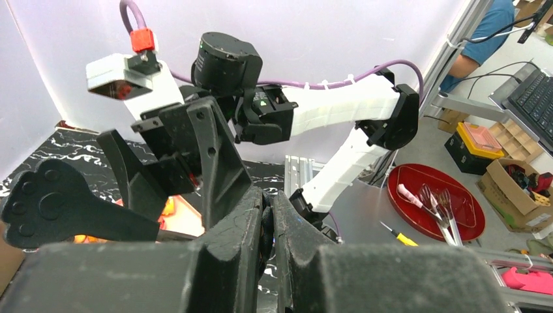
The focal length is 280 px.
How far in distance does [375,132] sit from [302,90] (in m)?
0.16

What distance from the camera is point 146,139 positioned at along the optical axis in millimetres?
282

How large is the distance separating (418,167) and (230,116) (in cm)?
82.0

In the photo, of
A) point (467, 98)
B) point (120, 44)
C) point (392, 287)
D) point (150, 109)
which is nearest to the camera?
point (392, 287)

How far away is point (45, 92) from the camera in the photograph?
80.4cm

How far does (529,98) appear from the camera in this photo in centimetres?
60.5

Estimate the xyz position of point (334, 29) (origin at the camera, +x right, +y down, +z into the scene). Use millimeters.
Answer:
(143, -296, 637)

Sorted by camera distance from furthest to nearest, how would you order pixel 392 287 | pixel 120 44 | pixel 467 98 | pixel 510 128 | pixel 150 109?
pixel 510 128, pixel 467 98, pixel 120 44, pixel 150 109, pixel 392 287

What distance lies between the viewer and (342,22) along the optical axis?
0.63 metres

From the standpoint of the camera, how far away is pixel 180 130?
0.27m

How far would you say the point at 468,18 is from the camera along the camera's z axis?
59.4cm

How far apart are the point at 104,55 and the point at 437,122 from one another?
9.983ft

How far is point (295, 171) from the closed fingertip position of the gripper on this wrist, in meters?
0.74

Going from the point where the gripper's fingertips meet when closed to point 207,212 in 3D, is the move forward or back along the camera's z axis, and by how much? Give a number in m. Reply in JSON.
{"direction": "forward", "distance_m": 0.088}

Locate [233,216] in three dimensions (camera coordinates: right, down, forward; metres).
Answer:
(-0.014, 0.021, 0.102)

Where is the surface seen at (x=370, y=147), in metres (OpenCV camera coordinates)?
(0.177, -0.022, 0.506)

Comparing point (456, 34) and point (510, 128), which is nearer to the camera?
point (456, 34)

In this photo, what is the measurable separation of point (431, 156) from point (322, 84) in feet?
7.94

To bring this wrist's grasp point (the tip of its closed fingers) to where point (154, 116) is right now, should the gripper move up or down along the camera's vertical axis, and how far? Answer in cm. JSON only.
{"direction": "up", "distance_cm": 5.9}

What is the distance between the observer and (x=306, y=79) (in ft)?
2.38

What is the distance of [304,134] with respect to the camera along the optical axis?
33.94 inches

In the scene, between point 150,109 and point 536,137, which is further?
point 536,137

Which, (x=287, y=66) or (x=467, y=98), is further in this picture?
(x=467, y=98)

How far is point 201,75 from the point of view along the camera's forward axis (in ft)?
1.04

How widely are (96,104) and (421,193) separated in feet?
3.33

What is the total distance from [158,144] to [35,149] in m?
0.73

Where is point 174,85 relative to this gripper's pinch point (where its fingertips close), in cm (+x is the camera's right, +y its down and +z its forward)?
(-8.9, -8.7, 11.4)
